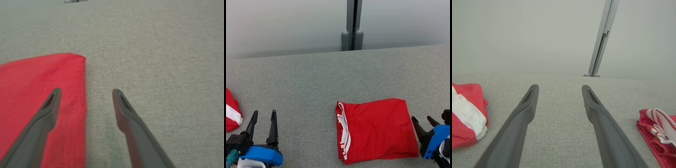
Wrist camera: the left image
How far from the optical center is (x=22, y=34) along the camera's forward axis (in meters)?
0.242

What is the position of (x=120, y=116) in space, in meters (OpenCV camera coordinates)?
(0.005, 0.022, 0.088)

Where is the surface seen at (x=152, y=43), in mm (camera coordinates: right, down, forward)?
(63, -65, 225)

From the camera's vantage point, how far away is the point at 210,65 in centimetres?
20.6

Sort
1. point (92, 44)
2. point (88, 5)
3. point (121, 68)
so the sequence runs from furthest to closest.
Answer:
1. point (88, 5)
2. point (92, 44)
3. point (121, 68)

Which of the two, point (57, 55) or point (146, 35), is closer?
point (57, 55)

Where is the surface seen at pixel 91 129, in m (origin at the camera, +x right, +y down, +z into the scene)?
(-0.024, 0.054, 0.151)

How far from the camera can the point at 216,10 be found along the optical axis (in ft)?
0.949

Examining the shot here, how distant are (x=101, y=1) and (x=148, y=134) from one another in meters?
0.330

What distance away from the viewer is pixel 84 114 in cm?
14.8

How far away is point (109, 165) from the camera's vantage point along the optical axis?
0.137 m

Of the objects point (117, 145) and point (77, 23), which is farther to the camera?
point (77, 23)

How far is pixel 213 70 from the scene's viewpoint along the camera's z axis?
20.1 centimetres

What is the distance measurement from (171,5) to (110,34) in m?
0.161

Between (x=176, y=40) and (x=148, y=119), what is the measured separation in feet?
0.474

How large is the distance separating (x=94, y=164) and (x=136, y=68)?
0.444 ft

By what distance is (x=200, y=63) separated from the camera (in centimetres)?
20.7

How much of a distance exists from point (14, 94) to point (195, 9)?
0.361 metres

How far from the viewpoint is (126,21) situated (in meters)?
0.260

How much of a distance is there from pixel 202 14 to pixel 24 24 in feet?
1.220

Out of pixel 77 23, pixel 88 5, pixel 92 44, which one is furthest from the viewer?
pixel 88 5

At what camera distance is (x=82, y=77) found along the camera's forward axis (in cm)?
16.9

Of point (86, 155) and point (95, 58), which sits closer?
point (86, 155)
